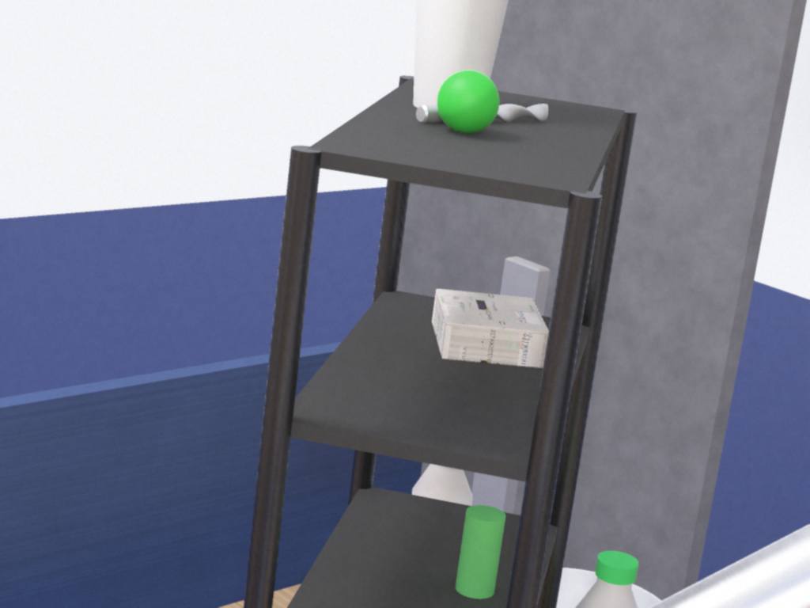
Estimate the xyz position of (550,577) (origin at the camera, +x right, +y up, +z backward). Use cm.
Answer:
(11.6, -21.8, -132.5)

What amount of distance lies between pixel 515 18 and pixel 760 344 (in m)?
2.571

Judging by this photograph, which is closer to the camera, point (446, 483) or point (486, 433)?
point (486, 433)

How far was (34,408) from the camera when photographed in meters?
1.420

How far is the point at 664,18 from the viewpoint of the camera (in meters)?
3.079

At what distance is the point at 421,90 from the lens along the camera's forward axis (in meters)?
1.122

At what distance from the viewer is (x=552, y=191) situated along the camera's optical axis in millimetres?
931

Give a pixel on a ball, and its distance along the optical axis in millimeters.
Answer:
(467, 101), 1035 millimeters

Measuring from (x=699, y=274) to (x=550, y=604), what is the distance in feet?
6.000

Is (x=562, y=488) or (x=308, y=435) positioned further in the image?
(x=562, y=488)

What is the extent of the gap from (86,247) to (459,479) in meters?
4.418

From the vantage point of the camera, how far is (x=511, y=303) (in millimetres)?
1205

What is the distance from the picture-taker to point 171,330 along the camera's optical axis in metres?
5.005

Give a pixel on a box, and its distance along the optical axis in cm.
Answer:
(489, 328), 114.4 cm

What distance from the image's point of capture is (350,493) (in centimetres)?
134.4

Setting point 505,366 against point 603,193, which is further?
point 603,193

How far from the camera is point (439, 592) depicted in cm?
117.7

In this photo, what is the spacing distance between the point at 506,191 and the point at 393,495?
45.7 centimetres

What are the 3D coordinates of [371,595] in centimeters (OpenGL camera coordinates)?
(-2.3, -20.3, -115.9)
